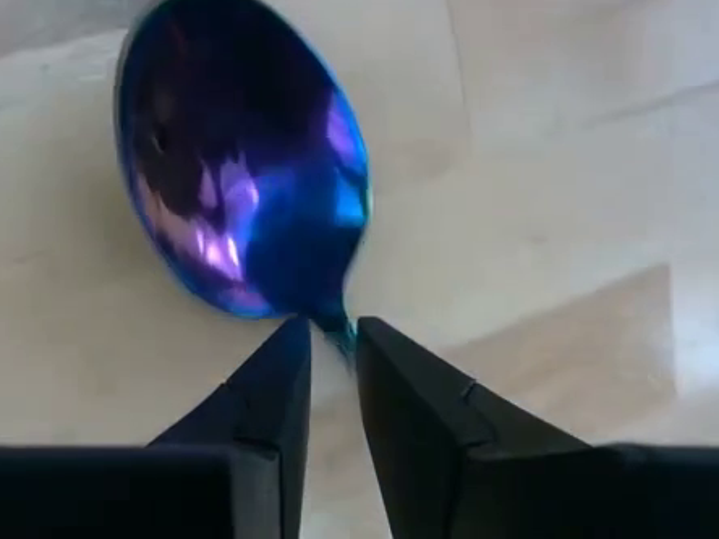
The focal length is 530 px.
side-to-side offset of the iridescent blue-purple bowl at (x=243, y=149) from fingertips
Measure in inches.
0.7 inches left or so.
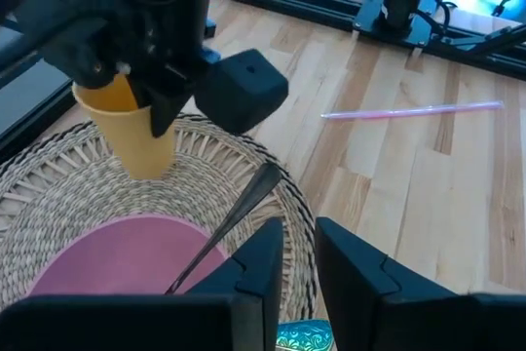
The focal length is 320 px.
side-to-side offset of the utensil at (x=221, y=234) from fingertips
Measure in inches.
2.0 inches left or so.
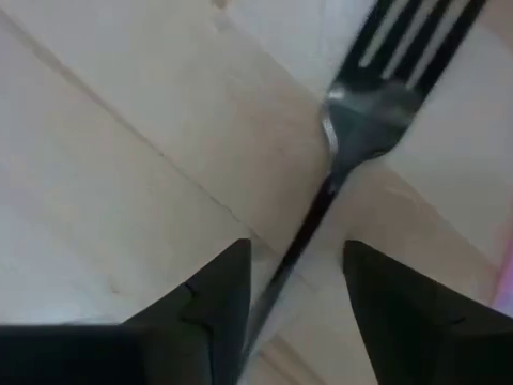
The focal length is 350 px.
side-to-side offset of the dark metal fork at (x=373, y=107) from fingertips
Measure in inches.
0.8 inches right or so.
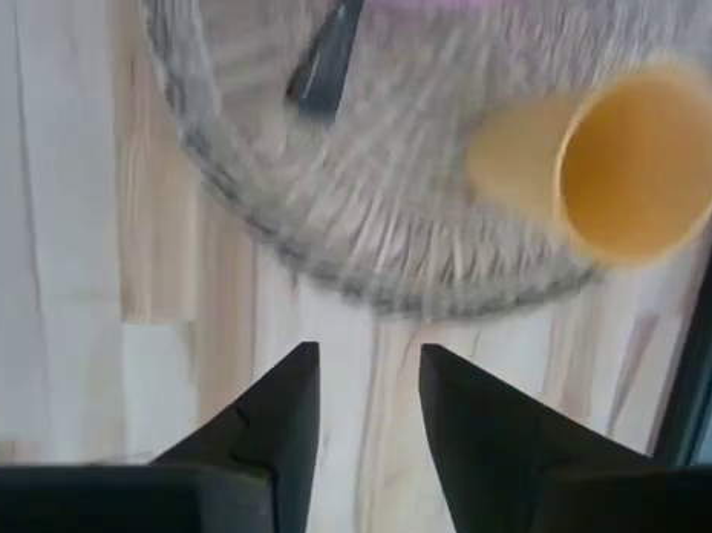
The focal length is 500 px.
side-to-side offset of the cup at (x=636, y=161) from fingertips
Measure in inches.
5.5 inches right or so.
